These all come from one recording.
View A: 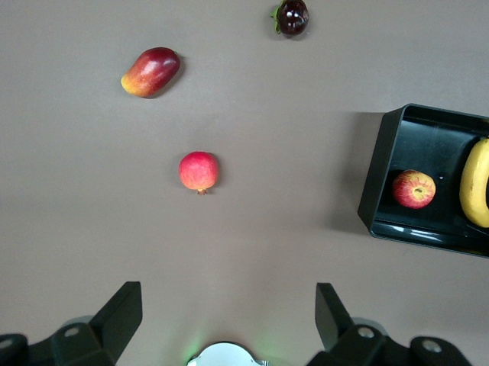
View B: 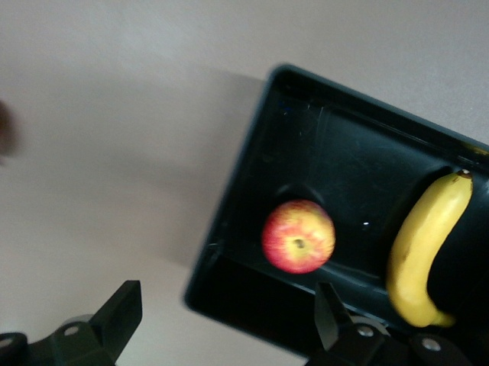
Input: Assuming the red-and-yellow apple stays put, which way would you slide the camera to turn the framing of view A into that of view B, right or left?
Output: Right.
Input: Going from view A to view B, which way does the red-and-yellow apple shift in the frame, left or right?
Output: Left.
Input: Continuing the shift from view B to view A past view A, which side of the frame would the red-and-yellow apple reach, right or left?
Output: Right.
